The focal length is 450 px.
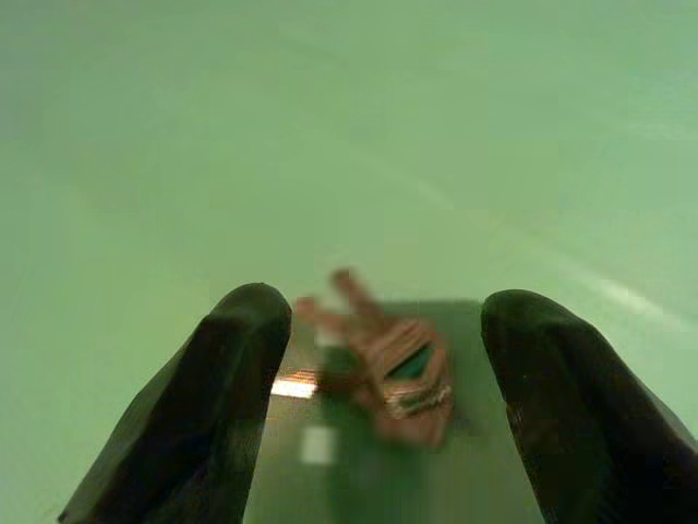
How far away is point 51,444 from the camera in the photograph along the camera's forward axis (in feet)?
0.376

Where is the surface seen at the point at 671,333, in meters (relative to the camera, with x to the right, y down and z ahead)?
(0.082, 0.018, 0.113)

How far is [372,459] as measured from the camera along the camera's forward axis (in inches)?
4.04

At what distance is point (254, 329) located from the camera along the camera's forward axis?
76 mm

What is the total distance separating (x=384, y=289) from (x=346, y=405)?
0.033m

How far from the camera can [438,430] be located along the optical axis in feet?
0.331

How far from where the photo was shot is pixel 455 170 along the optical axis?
0.140 metres

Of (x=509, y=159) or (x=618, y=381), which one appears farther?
(x=509, y=159)

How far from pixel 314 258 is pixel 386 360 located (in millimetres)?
39

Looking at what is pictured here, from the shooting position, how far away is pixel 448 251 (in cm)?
12.7

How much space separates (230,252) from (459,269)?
0.069m

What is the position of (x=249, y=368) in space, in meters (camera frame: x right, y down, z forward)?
(-0.017, 0.017, 0.073)

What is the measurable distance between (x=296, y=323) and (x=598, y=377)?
77 mm

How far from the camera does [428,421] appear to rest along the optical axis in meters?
0.102

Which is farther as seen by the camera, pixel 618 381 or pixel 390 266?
pixel 390 266

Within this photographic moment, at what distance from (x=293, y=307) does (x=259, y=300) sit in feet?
0.118

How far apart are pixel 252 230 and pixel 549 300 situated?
8.9 cm

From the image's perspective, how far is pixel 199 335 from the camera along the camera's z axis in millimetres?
74

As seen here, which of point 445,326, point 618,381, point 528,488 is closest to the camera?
point 618,381

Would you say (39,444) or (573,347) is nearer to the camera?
(573,347)

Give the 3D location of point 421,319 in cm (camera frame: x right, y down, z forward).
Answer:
(1.8, 1.5, 11.7)

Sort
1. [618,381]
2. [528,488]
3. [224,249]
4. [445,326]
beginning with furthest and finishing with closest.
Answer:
[224,249] → [445,326] → [528,488] → [618,381]

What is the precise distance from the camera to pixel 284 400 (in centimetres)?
11.3
